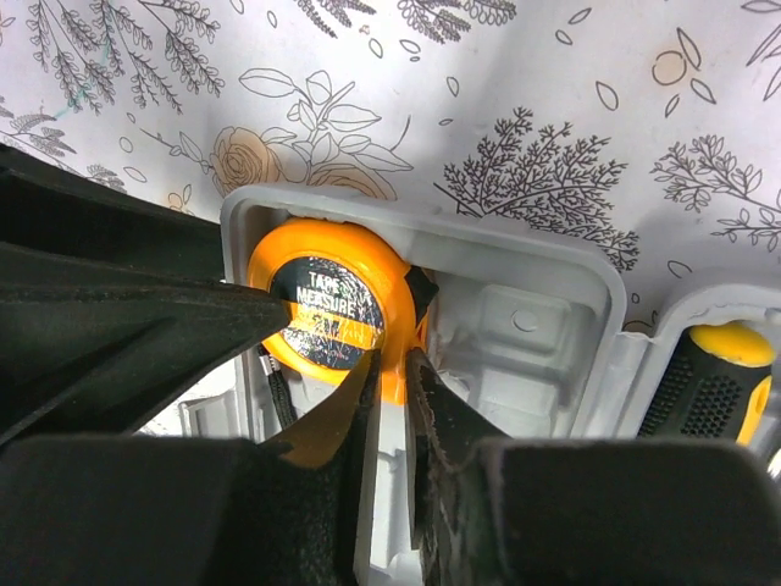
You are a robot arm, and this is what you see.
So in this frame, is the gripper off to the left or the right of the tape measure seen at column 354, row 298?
right
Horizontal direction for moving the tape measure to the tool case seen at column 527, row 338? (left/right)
right
